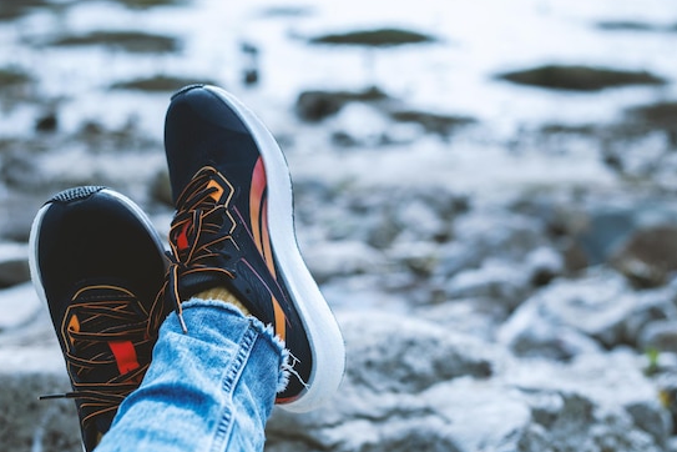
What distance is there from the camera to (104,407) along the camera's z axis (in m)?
1.42

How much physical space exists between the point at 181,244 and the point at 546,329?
1.70 metres

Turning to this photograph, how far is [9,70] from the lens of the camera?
12542 mm

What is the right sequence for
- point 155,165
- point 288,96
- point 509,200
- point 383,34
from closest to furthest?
point 509,200
point 155,165
point 288,96
point 383,34

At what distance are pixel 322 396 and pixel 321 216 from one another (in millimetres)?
3972

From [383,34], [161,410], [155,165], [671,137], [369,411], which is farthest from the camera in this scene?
[383,34]

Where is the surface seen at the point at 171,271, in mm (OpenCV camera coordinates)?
(-332, 91, 1450)

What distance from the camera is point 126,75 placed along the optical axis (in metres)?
12.3

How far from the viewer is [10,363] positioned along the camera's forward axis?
1.65 metres

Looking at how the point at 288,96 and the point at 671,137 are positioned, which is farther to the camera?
the point at 288,96

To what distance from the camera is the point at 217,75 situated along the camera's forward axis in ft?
40.9

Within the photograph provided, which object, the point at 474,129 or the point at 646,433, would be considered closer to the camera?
the point at 646,433

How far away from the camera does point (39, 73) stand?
500 inches

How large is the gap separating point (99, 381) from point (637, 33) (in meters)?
15.5

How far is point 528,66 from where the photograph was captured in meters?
11.9

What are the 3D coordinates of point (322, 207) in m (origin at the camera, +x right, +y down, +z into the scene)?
(-0.13, -0.14, 5.75)

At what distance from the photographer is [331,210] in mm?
5632

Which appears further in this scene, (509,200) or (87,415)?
(509,200)

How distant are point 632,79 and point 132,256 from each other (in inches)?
453

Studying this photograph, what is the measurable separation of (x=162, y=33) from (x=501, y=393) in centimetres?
1535

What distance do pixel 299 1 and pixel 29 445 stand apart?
63.1ft

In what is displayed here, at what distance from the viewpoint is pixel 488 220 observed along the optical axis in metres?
4.73

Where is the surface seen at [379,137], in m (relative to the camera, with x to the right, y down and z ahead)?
(0.50, -1.08, 8.92)
